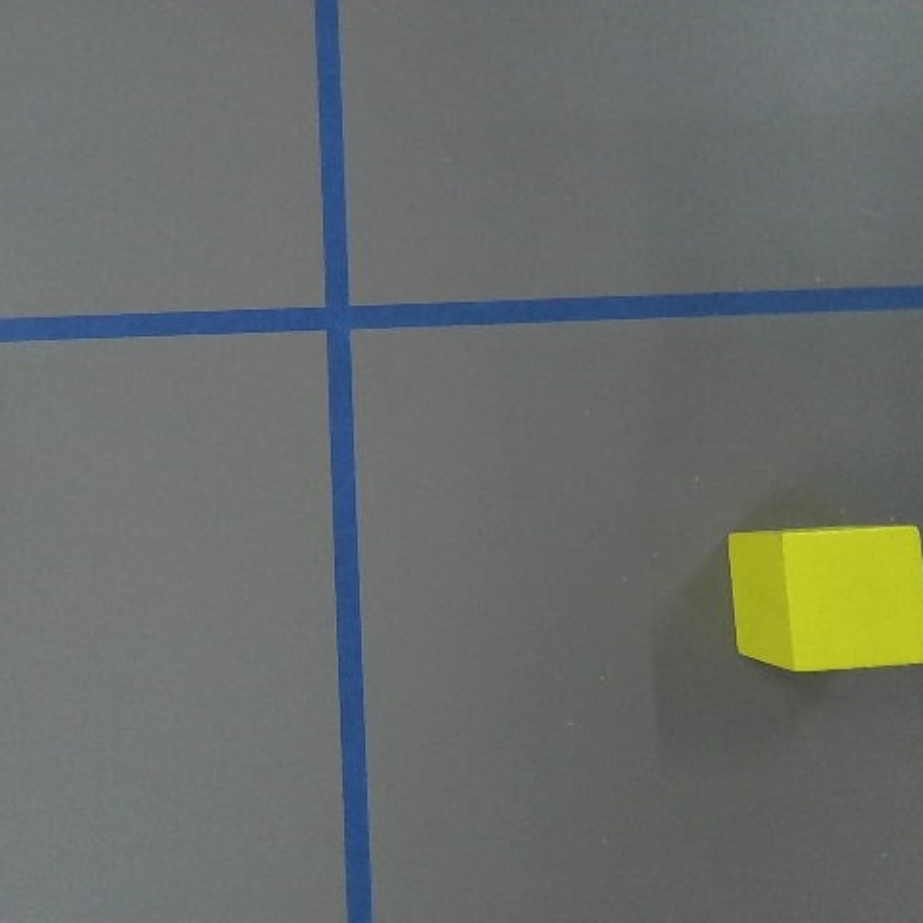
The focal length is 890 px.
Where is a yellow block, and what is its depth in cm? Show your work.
Position in the image: (825, 597)
Edge pixels: (825, 529), (834, 667)
Span in the image = √((834 − 825)² + (667 − 529)²) = 138 px
Real span ≈ 4.9 cm
Depth = focal length × real span / span in the image = 890 × 4.9 / 138 = 31.6 cm
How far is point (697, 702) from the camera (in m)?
0.37
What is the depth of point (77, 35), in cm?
38.5
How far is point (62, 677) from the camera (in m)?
0.37
